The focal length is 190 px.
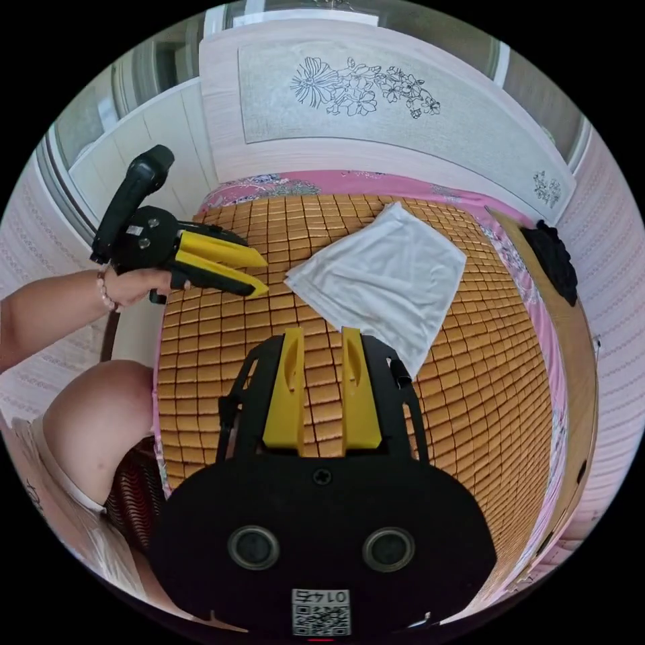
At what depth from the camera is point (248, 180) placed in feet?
1.482

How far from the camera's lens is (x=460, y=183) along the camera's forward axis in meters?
0.572

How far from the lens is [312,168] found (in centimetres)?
47.6

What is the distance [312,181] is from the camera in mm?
491

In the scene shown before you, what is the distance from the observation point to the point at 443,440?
21.6 centimetres

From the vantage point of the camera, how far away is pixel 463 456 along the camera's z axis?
19.0cm

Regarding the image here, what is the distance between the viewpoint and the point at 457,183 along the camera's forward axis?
1.870 ft

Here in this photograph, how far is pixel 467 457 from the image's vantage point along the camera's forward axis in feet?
0.615

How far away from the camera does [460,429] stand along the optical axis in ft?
0.722
